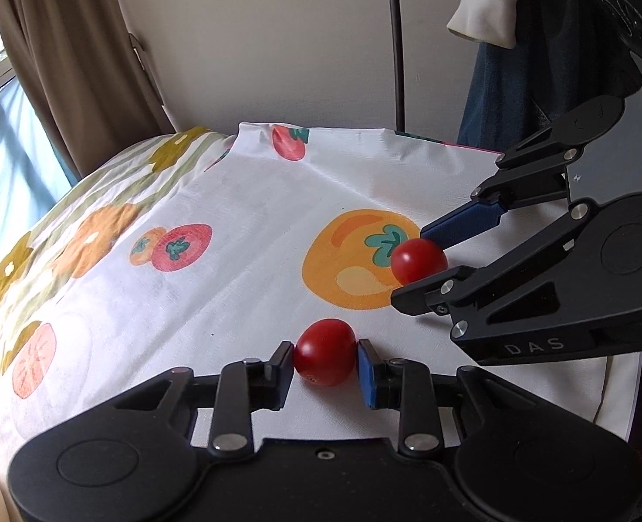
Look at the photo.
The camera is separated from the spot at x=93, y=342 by 20.9 cm.
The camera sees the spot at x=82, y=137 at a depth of 101.5 cm.
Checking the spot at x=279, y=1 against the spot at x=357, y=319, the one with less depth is the spot at x=357, y=319.
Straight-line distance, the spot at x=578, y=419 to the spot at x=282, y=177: 29.5 cm.
